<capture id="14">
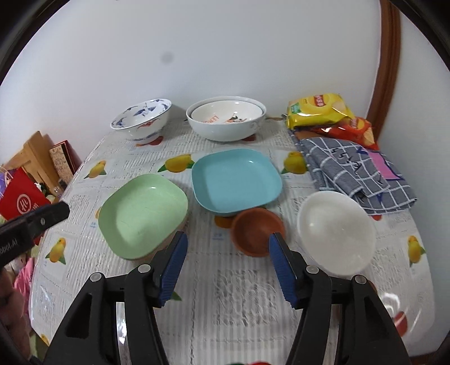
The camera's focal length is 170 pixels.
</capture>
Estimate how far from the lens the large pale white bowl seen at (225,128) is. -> 338 mm
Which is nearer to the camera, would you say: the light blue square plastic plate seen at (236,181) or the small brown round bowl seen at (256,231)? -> the small brown round bowl
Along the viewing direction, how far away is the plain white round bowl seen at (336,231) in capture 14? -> 213 mm
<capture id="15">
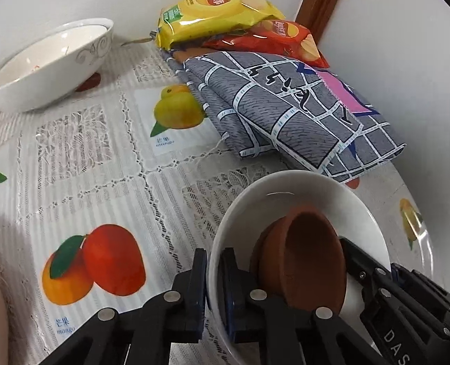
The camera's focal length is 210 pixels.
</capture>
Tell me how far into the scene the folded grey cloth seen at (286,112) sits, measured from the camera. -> 147 mm
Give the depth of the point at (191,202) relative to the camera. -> 161 mm
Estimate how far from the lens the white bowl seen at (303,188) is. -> 132 mm
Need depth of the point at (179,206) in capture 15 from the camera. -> 157 mm
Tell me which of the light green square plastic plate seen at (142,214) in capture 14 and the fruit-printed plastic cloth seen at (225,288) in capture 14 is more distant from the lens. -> the light green square plastic plate
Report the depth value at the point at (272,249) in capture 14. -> 100 mm
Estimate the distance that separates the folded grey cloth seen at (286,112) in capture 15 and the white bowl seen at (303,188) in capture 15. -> 58 mm
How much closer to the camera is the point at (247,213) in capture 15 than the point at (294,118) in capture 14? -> 275 mm
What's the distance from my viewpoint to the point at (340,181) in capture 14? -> 233 mm
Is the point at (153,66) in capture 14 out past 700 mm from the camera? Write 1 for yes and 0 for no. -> 0
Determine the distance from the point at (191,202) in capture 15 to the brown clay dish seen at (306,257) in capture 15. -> 93 mm
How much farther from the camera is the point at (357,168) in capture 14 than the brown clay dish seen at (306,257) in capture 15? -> 166 mm
